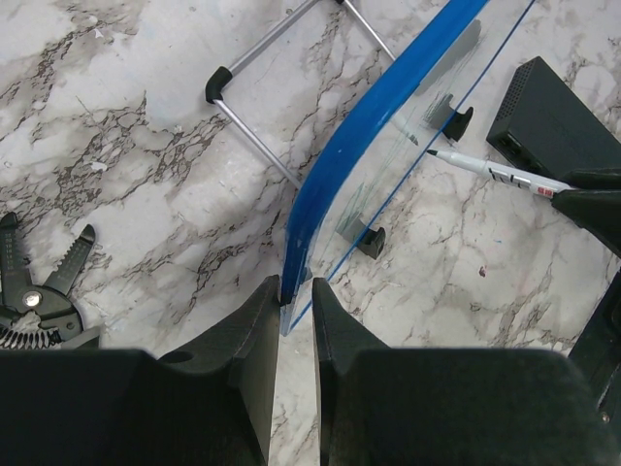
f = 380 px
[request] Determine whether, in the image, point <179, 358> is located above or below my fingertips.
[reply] Below
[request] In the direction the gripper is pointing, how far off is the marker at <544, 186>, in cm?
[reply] 8.0 cm
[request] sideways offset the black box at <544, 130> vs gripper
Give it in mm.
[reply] Right: 228 mm
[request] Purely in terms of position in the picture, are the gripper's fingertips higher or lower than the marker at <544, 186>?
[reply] Lower
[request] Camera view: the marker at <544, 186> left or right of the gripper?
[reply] Right
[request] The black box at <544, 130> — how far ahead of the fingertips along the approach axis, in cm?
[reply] 22.8 cm
